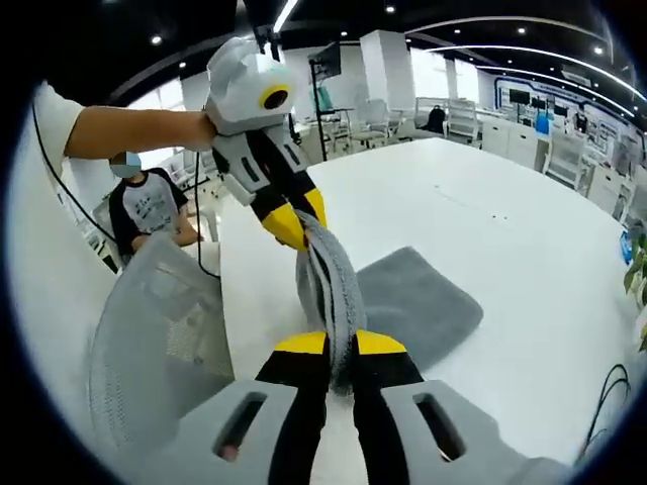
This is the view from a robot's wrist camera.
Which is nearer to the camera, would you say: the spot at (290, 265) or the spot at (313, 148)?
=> the spot at (290, 265)
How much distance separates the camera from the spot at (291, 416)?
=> roughly 4.3 cm
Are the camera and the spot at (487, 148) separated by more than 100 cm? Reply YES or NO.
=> YES
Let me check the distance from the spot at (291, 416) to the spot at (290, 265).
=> roughly 35.8 cm
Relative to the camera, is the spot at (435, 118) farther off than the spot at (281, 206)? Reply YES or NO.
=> YES
